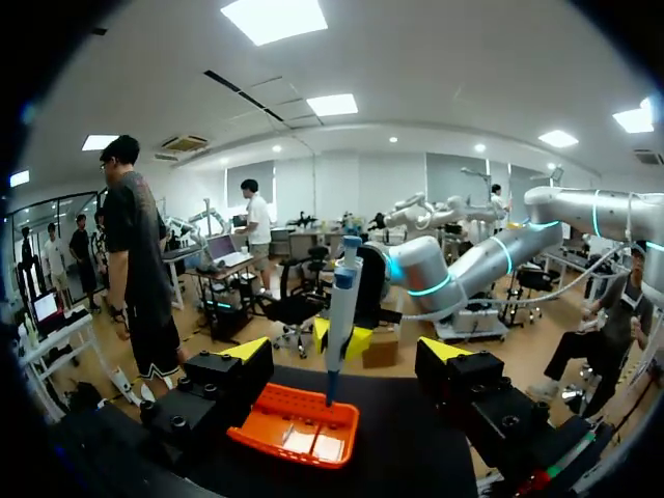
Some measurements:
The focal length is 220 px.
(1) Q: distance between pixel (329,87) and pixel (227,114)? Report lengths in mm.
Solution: 1429
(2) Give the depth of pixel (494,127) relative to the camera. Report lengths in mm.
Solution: 2443
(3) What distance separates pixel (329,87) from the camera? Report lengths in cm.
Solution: 195.7
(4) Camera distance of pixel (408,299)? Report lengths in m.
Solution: 2.857
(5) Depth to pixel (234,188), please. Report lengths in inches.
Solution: 209.6
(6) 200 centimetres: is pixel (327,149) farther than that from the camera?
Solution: yes
